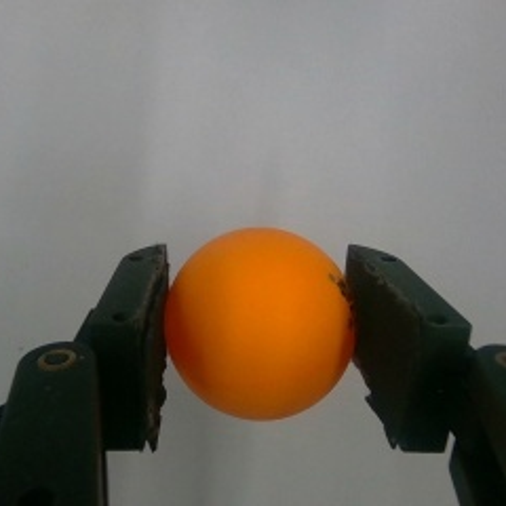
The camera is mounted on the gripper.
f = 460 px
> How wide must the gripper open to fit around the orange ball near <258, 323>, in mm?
33
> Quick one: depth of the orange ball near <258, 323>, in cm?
7.3
